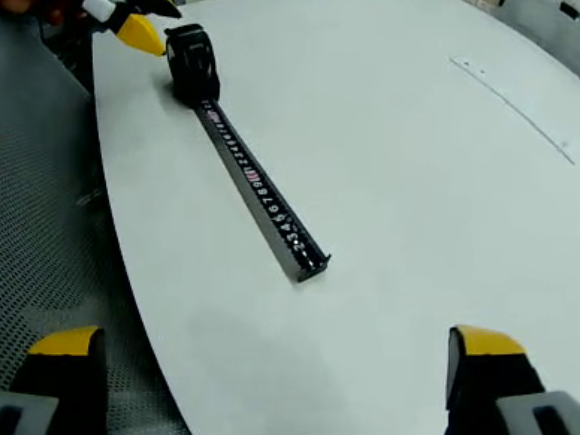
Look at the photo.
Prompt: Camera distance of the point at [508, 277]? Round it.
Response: Looks like 24 centimeters.

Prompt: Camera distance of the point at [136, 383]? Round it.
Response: Looks like 18 centimeters.

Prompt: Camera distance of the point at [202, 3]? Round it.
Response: Looks like 56 centimeters.

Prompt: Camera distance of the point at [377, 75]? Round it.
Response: Looks like 41 centimeters.

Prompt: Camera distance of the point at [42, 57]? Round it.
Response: Looks like 26 centimeters.

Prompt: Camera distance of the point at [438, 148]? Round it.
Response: Looks like 33 centimeters.

